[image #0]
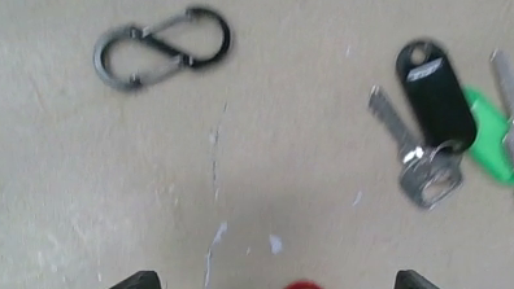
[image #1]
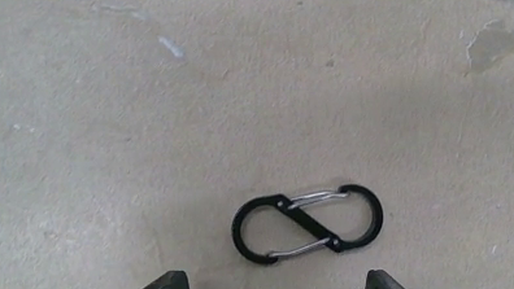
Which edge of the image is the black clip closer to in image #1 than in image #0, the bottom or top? bottom
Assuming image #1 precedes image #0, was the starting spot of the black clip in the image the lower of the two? yes
